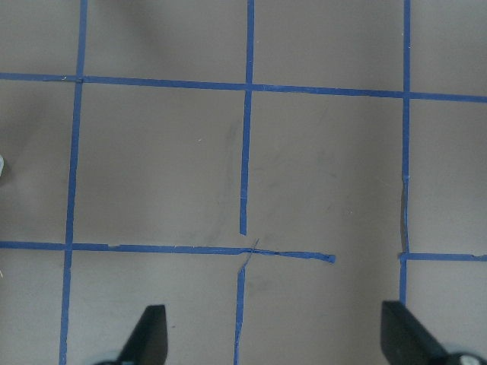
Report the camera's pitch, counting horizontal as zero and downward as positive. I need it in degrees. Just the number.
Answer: 87
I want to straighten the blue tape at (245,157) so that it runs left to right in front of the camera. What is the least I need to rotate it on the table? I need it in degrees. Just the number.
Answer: 88
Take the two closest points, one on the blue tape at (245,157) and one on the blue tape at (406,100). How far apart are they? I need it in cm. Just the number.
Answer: 22.4
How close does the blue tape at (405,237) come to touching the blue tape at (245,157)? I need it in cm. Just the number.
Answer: 22.7
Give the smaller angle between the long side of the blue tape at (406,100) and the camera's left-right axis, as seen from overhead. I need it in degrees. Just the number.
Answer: 89
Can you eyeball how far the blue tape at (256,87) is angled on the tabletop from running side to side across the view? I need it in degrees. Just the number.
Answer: 2
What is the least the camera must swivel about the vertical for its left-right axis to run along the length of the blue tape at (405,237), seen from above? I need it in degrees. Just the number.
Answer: 89
